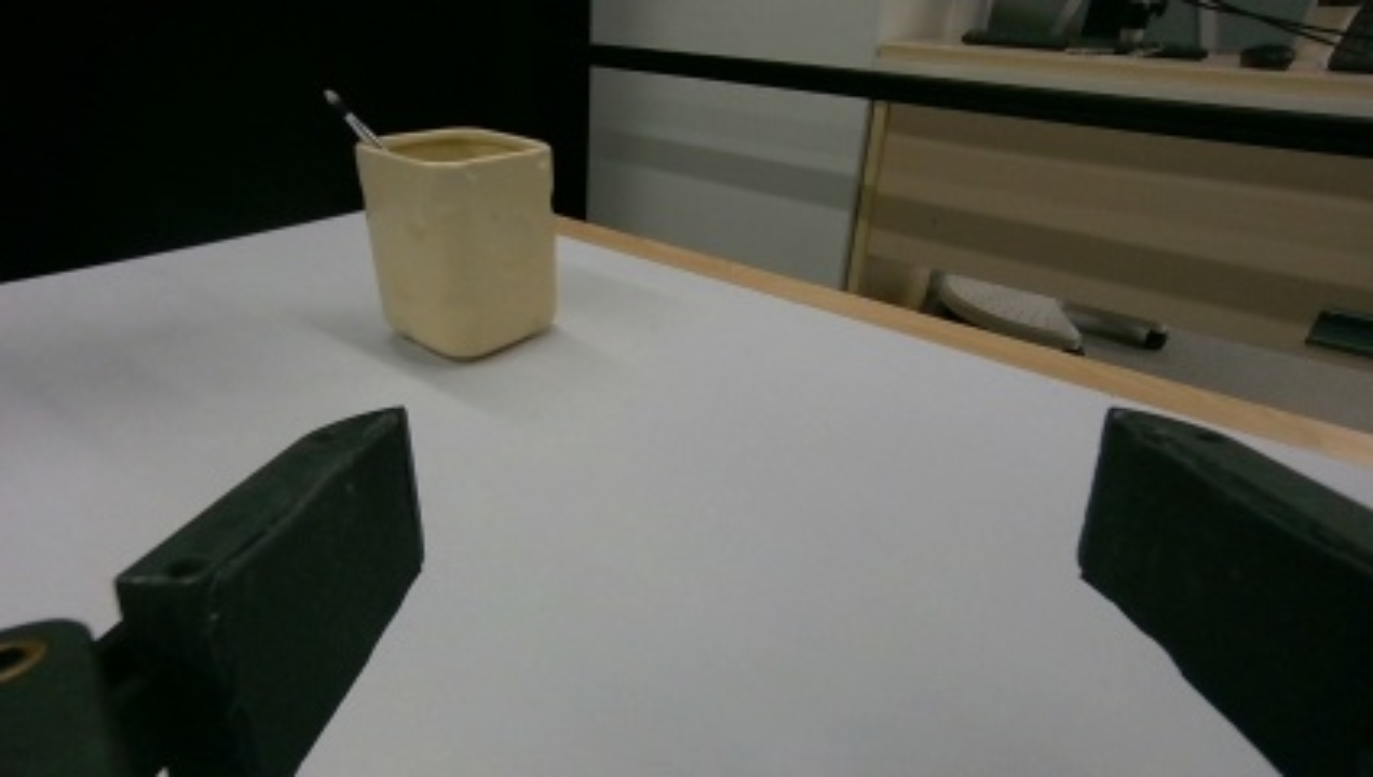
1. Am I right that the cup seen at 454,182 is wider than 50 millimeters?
Yes.
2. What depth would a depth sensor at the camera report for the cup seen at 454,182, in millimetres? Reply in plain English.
It's roughly 338 millimeters from the lens.
